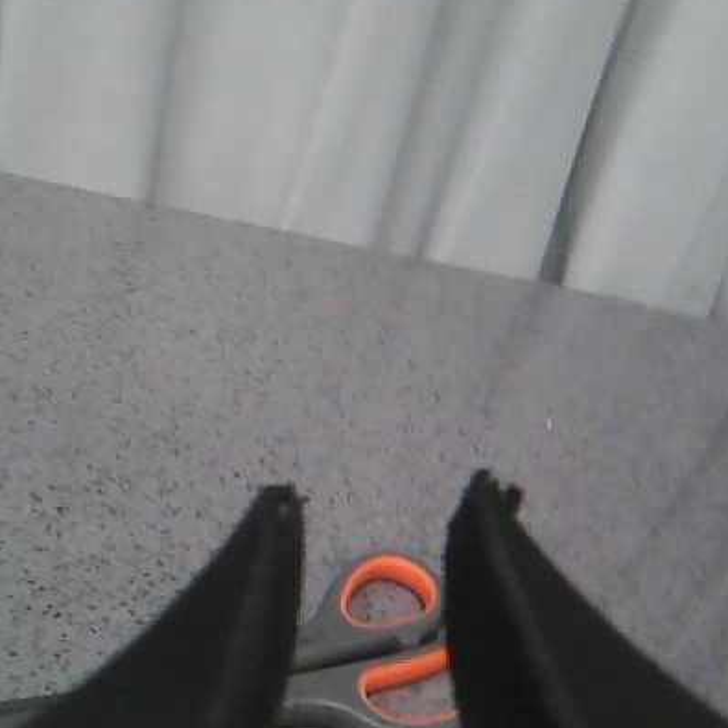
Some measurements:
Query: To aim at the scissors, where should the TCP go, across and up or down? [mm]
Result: 8 mm left, 150 mm down
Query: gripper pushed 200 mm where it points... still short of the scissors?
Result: no
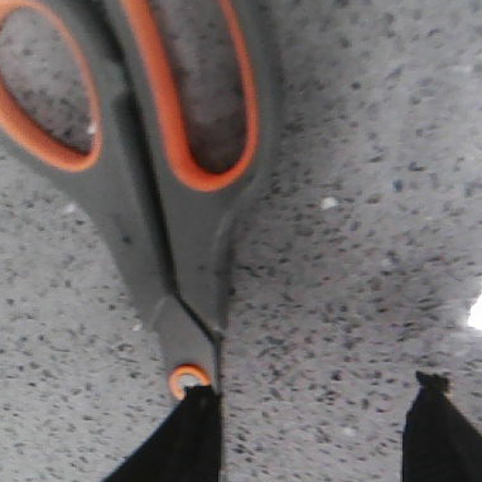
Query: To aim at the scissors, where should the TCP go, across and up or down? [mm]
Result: 37 mm left, 27 mm up
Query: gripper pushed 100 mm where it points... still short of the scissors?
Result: no
